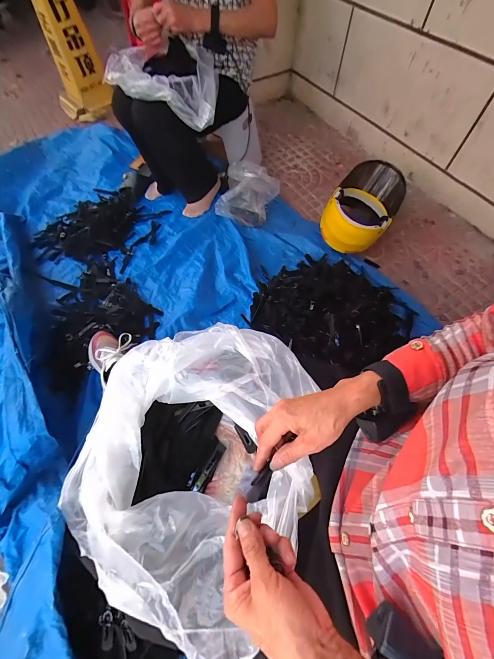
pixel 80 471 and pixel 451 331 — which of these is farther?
pixel 80 471

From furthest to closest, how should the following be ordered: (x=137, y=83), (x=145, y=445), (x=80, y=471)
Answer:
(x=137, y=83), (x=145, y=445), (x=80, y=471)

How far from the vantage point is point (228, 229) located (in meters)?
1.124

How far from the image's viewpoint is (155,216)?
45.02 inches

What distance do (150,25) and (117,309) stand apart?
30.41 inches

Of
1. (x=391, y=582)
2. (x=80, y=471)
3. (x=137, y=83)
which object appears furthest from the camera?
(x=137, y=83)

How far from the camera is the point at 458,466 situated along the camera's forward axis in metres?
0.190

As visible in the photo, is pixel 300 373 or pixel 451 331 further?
pixel 300 373

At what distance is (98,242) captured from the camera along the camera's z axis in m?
1.101

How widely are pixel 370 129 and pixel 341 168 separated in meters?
0.192

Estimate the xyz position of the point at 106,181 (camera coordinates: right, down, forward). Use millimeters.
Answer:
(-592, -621, 1229)

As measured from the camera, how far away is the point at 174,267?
1039mm

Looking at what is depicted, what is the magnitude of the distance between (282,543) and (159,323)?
756mm

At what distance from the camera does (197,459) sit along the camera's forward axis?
20.10 inches

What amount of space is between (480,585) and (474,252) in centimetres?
128.0

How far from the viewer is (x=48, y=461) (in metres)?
0.672

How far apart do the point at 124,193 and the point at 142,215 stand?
11.3 centimetres

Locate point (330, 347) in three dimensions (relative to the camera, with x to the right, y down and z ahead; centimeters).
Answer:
(21.5, 4.7, 75.6)

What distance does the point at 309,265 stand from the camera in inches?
40.76

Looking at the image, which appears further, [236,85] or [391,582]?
[236,85]

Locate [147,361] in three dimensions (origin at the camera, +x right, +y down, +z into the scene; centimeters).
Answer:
(-16.5, 5.3, 48.1)

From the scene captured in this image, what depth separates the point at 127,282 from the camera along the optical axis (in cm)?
100.8

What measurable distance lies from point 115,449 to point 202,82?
96.8 centimetres
